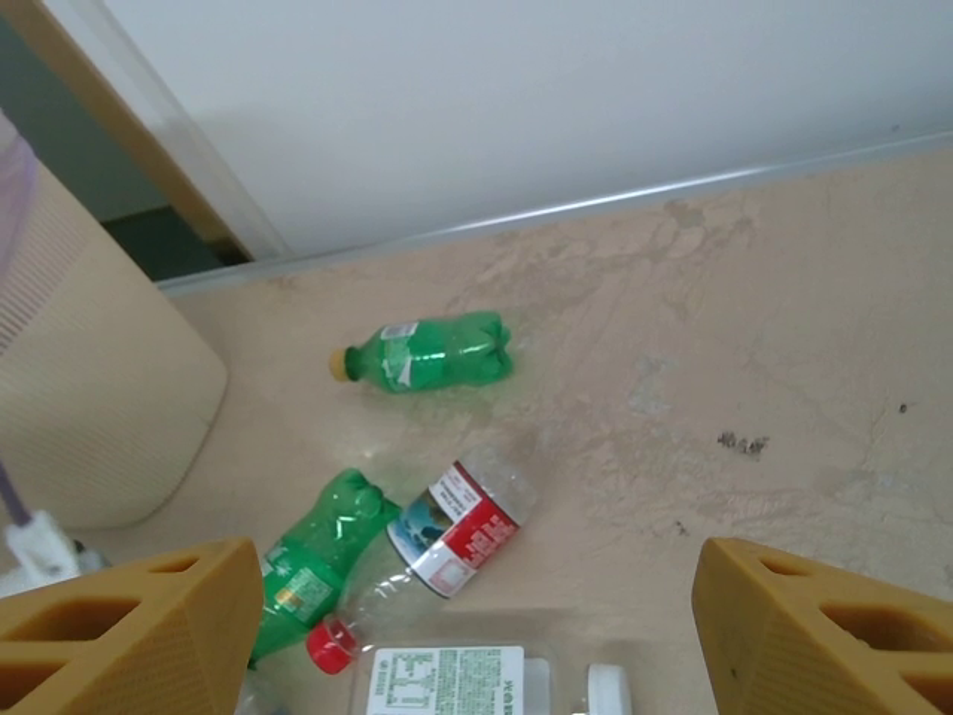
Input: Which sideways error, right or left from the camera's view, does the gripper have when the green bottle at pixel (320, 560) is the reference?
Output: right
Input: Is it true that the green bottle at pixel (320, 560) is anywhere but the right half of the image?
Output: yes
